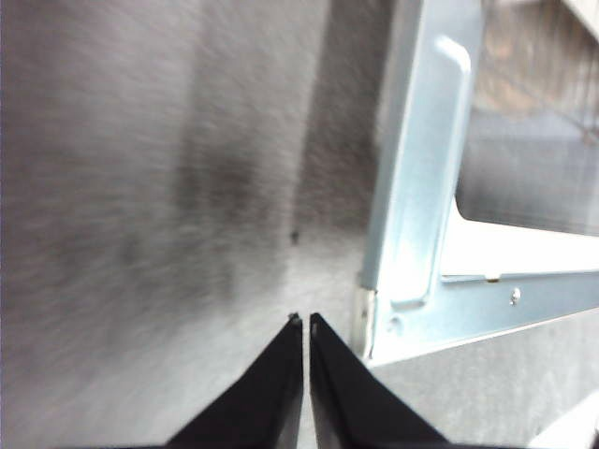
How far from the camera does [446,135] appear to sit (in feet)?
0.407

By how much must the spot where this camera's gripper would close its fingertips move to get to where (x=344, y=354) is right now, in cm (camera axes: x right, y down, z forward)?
(0.7, -0.1, -2.9)

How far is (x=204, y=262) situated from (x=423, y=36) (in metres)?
0.088

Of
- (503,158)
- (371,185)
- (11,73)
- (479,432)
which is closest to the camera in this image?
(11,73)

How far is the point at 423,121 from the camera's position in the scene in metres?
0.116

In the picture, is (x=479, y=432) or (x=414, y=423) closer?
(x=414, y=423)

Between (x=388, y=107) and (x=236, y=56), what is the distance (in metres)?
0.070

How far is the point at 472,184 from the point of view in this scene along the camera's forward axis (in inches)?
8.53

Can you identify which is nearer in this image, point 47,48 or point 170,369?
point 47,48

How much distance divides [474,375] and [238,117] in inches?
8.42

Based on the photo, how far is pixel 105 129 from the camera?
10.5 cm

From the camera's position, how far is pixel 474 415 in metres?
0.264

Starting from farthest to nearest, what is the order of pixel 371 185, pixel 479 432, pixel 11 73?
1. pixel 479 432
2. pixel 371 185
3. pixel 11 73

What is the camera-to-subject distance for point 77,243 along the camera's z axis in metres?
0.104

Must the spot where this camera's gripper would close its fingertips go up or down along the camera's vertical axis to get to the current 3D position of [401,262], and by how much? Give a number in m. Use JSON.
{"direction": "up", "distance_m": 0.019}

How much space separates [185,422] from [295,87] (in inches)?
4.38

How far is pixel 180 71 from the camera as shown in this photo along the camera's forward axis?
4.49 inches

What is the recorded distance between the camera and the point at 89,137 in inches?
4.03

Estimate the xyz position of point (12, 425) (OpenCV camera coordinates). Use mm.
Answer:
(-70, 48, 100)

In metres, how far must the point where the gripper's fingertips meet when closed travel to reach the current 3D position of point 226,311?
0.029

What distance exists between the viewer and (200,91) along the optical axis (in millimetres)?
119

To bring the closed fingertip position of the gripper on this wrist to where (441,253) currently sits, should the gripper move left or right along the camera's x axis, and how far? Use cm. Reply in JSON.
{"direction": "right", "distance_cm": 4.0}

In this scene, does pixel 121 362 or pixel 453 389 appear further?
pixel 453 389

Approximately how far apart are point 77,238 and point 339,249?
3.59 inches

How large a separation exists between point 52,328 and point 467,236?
129 mm

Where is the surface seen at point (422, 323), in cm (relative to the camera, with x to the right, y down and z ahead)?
(3.4, 2.9, 12.7)

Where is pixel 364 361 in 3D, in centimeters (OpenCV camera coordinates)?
(1.5, 3.6, 11.2)
